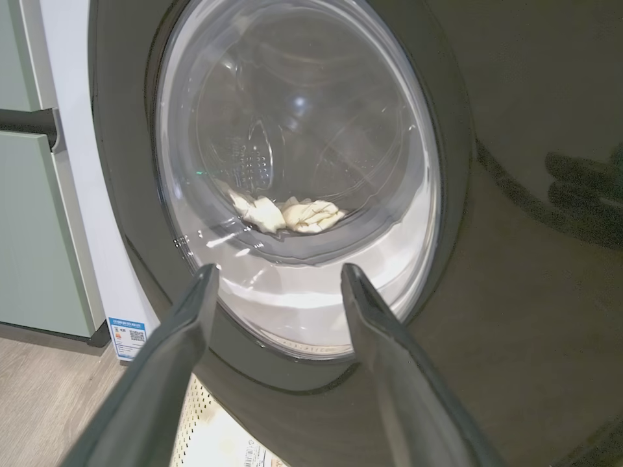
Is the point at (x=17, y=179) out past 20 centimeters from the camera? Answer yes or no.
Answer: yes
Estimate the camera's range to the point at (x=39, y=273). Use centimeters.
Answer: 47.9 centimeters
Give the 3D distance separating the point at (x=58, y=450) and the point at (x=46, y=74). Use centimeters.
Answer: 58.6 centimeters
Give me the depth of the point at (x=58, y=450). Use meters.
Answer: 0.484 meters
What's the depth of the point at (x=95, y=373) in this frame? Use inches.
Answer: 23.7 inches
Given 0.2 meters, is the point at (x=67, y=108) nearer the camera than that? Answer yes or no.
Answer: no
